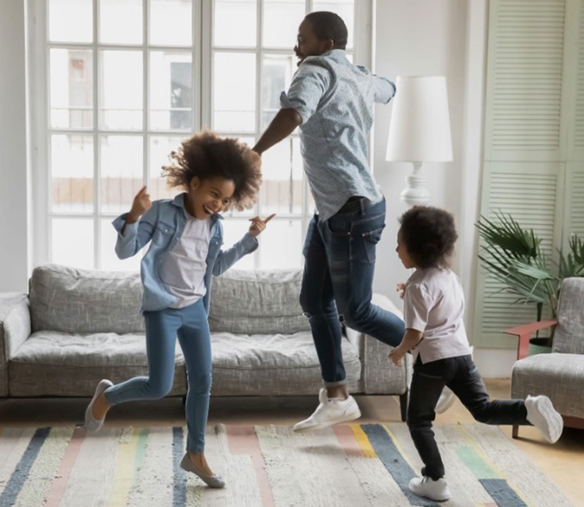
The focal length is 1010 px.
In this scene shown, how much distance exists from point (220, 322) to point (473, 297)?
1373 mm

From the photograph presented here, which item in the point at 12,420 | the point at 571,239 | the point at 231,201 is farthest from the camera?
the point at 571,239

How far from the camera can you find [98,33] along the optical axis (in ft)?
16.5

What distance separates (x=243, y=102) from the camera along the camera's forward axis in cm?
516

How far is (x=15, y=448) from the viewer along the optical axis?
392 cm

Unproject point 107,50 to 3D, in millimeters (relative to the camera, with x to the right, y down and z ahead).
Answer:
(-924, -1018, 5062)

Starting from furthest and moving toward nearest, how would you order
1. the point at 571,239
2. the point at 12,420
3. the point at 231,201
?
the point at 571,239 → the point at 12,420 → the point at 231,201

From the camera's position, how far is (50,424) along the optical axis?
14.2 feet

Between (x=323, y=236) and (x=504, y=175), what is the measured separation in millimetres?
1933

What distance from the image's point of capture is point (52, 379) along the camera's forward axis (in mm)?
4215

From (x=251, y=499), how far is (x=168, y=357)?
1.84 ft

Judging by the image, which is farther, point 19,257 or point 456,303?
point 19,257

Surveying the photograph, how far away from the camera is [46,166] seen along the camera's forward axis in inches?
201

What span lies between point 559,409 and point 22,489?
2085mm

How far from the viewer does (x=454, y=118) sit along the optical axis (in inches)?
204

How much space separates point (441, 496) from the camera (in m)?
3.36

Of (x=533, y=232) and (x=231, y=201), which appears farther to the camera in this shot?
(x=533, y=232)

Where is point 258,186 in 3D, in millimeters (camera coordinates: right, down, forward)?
(-109, -218, 3289)

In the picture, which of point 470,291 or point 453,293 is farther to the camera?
point 470,291

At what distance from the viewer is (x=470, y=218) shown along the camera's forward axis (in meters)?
5.19

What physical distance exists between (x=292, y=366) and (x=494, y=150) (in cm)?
168

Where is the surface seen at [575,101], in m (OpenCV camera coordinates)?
(1.43, -0.77, 5.09)

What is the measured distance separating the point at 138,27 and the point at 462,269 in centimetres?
206
